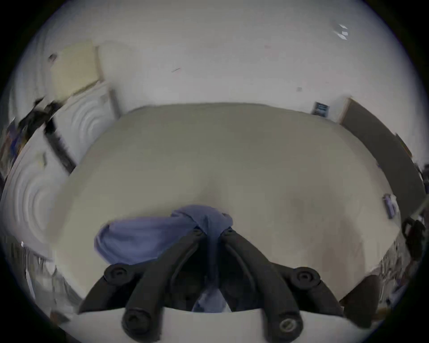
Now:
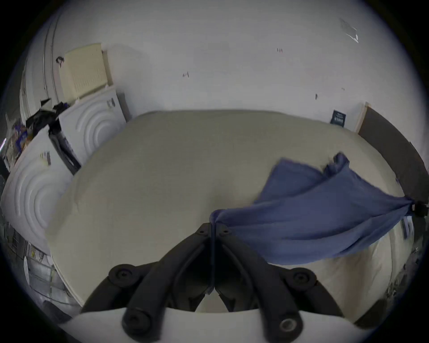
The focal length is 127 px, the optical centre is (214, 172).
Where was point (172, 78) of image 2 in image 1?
[163, 74]
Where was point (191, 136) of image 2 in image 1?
[184, 128]
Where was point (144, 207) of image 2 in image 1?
[147, 190]
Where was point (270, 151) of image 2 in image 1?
[253, 140]
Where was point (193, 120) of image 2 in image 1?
[184, 114]
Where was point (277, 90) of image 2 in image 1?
[262, 84]
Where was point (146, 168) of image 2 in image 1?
[145, 158]
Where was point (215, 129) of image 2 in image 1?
[205, 122]
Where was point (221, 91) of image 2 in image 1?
[209, 86]
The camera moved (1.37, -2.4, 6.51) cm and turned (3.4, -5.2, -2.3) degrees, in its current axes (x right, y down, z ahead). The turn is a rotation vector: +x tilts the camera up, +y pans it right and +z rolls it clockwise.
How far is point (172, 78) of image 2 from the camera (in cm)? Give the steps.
In image 1: (163, 74)
Lens distortion: too large to triangulate
Estimated depth ≈ 73.1 cm
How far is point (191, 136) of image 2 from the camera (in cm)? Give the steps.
In image 1: (184, 128)
Lens distortion: small
With the camera's turn undone = (184, 128) rotated by (-3.4, 5.2, 2.3) degrees = (198, 136)
Shift in x = 198 − 191 = 7 px, too small to triangulate
Estimated depth ≈ 53.7 cm
